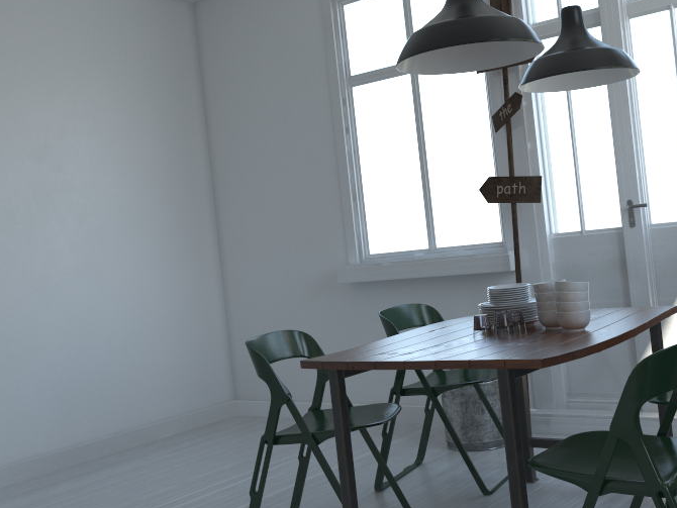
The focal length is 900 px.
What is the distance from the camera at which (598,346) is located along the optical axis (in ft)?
10.9

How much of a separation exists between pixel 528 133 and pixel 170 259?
10.4 ft

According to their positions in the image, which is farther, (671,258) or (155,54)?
(155,54)

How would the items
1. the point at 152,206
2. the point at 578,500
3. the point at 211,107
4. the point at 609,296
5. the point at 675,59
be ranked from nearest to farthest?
1. the point at 578,500
2. the point at 675,59
3. the point at 609,296
4. the point at 152,206
5. the point at 211,107

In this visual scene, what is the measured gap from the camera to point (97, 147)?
22.9 feet

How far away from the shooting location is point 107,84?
279 inches

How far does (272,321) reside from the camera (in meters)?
7.56

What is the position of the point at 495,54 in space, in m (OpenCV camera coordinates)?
(0.73, -0.93, 4.13)

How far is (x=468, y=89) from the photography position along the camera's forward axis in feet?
20.7

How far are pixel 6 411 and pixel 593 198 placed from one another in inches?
166

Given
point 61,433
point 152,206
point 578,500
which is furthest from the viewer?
point 152,206

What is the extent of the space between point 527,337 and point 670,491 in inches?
45.0

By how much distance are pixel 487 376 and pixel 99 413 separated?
3.27 meters

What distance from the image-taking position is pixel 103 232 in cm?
696

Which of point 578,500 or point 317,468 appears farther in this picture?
point 317,468

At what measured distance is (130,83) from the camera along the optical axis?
7.27 metres

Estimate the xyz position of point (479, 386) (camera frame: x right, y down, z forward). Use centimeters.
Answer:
(83, 78, 529)

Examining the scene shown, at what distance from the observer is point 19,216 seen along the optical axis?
6412 millimetres

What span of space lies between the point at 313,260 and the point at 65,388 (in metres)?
2.11

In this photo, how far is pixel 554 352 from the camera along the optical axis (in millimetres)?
3152

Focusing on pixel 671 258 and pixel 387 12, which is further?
pixel 387 12

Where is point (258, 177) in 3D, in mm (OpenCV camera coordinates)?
(-673, -645, 7537)

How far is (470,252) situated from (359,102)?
151 centimetres
